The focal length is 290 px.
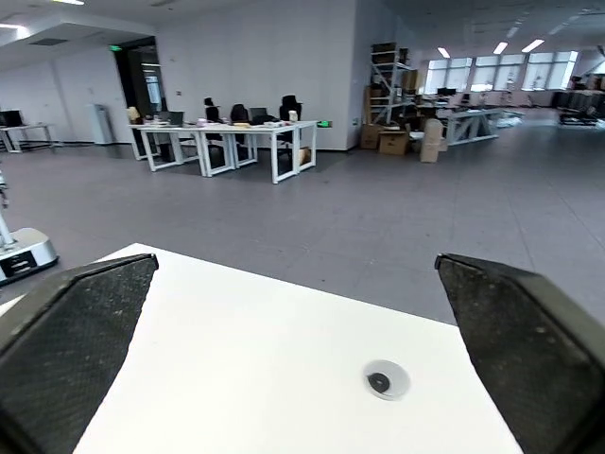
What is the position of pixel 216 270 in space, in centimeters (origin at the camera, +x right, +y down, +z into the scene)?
(-18.3, 5.6, 64.4)

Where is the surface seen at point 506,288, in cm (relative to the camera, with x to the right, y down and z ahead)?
(4.8, 1.0, 6.6)

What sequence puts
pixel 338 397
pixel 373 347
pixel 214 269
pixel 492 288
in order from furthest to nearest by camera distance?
pixel 214 269 → pixel 373 347 → pixel 338 397 → pixel 492 288

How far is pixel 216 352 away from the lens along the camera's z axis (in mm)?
440

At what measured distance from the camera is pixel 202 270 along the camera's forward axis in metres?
0.65

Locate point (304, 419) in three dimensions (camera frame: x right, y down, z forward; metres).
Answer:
(0.008, 0.207, 0.345)

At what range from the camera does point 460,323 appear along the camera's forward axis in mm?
83

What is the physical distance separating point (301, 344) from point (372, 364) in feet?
0.36

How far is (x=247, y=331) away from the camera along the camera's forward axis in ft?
1.56

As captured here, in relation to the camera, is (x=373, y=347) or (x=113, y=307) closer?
(x=113, y=307)

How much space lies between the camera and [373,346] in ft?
1.44

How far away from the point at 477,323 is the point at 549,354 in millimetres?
22

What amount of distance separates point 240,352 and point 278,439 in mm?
142

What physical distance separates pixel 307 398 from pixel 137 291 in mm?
339

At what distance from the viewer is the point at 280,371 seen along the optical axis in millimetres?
406

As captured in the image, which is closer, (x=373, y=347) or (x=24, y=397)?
(x=24, y=397)

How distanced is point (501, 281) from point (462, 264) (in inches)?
0.62

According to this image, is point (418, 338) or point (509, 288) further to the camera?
point (418, 338)

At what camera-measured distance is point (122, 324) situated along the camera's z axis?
0.08 metres

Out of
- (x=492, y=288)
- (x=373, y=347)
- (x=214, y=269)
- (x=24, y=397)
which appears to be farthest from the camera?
(x=214, y=269)

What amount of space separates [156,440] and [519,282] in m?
0.40

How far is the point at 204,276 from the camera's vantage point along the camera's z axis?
626mm

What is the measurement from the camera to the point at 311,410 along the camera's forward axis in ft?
1.16
